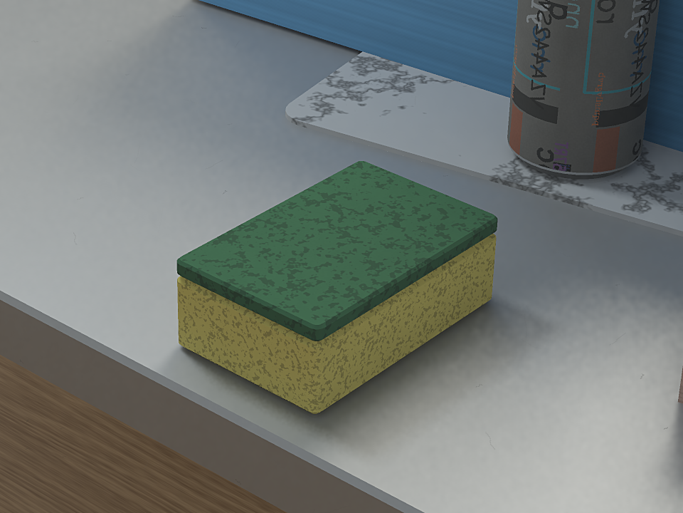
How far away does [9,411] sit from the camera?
1740 millimetres

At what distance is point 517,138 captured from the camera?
2.430ft

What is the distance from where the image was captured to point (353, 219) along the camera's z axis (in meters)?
0.64

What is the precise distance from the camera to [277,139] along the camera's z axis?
30.11 inches

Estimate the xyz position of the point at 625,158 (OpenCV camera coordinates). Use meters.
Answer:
(0.110, -0.038, 0.735)

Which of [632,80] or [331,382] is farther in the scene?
[632,80]

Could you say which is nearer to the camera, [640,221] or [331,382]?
[331,382]

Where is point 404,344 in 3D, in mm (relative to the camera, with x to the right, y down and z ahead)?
(21, 29, 626)

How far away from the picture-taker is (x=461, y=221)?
2.106 ft

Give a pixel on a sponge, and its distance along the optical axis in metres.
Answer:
(335, 283), 0.605 metres

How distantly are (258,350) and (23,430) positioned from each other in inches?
45.16

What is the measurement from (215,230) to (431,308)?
10.7 centimetres

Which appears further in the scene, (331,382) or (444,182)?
(444,182)

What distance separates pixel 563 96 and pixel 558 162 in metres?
0.03

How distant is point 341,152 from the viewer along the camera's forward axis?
757 mm

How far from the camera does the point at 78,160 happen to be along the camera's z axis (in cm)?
74.5

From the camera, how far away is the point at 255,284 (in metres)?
0.60

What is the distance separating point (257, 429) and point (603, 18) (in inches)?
8.39
